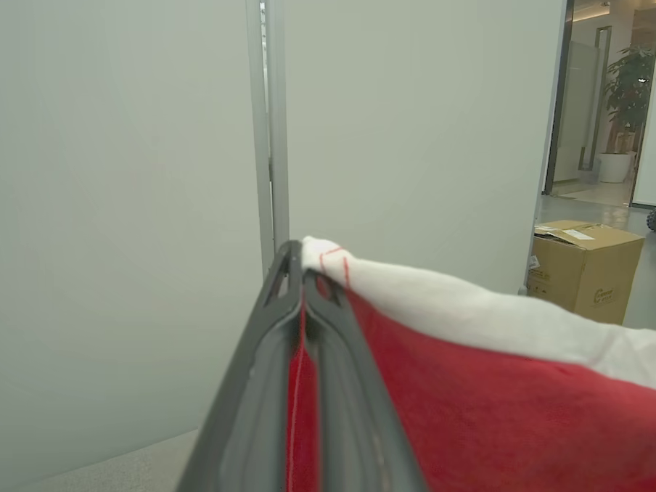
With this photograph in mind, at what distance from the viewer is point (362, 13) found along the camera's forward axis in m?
0.750

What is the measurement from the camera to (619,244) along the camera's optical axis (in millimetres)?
1228

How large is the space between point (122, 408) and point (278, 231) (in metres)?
0.503

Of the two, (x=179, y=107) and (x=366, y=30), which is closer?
(x=179, y=107)

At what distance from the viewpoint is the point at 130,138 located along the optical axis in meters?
0.587

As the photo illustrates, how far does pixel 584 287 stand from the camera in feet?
4.072

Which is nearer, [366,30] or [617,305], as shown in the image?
[366,30]

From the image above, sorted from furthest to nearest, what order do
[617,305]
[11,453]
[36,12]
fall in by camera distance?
[617,305], [11,453], [36,12]

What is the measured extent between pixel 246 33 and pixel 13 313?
665 millimetres

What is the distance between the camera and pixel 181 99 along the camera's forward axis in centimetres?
61.2

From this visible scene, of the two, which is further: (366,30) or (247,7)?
(366,30)

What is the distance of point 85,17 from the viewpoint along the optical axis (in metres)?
0.506

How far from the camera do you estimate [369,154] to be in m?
0.850

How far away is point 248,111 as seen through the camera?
26.72 inches

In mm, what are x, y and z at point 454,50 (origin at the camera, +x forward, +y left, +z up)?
(880, -309, 480)

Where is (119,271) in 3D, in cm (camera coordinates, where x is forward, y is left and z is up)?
(63.7, 39.7, -4.8)

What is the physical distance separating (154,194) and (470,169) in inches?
31.90

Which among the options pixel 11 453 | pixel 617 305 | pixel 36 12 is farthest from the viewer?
pixel 617 305

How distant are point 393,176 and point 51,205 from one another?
2.393 feet

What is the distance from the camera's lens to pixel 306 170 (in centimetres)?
79.0

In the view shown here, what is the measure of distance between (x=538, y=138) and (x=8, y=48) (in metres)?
1.267

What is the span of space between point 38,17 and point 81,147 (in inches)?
7.98

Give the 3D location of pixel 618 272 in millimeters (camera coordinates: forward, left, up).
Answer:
(1248, -957, -87)
